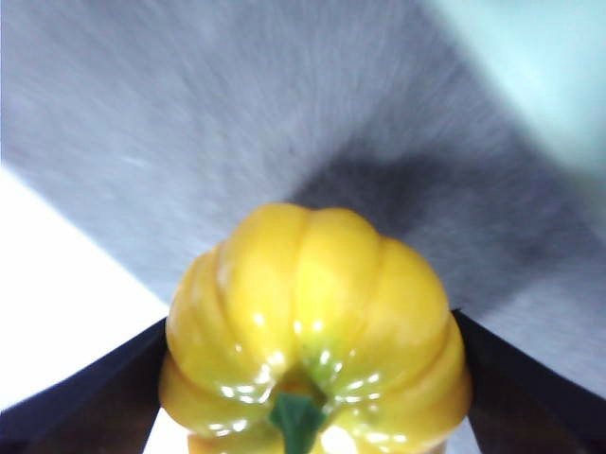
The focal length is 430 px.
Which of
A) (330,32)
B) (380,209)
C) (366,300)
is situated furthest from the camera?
(380,209)

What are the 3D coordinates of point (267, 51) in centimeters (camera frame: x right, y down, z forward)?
(-1.3, -5.4, 13.4)

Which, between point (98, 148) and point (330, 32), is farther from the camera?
point (98, 148)

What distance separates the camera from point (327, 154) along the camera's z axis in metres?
0.144

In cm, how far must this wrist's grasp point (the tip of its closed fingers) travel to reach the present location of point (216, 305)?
3.7

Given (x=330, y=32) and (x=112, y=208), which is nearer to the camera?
(x=330, y=32)

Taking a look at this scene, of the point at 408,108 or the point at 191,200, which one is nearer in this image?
the point at 408,108

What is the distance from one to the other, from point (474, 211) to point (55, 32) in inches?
5.94

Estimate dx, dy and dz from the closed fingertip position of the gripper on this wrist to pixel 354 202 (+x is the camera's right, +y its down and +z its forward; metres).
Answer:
(0.014, -0.038, 0.026)

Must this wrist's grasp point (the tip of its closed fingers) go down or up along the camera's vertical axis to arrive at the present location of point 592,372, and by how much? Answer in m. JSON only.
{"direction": "down", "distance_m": 0.026}

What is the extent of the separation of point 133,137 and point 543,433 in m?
0.145

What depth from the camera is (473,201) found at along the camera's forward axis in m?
0.143

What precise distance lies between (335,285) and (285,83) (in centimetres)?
7.5

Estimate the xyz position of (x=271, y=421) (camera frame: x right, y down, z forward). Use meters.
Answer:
(-0.008, 0.041, 0.091)

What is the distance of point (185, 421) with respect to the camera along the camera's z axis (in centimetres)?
9.6

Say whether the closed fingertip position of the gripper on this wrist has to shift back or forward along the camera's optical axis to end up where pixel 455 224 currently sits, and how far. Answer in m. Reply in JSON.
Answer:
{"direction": "forward", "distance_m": 0.024}

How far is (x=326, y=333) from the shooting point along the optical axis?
0.292 feet

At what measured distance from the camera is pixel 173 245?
0.545ft

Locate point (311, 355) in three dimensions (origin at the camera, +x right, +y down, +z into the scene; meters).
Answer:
(0.000, 0.027, 0.090)

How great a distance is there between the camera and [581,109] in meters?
0.127

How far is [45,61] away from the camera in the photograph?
0.145 metres

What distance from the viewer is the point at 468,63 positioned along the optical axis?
0.415ft

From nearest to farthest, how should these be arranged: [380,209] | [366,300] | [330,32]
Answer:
[366,300]
[330,32]
[380,209]

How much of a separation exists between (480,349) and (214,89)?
110 mm

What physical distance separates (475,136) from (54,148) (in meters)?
0.147

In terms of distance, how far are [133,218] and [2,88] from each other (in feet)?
0.208

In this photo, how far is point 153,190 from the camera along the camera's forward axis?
158 mm
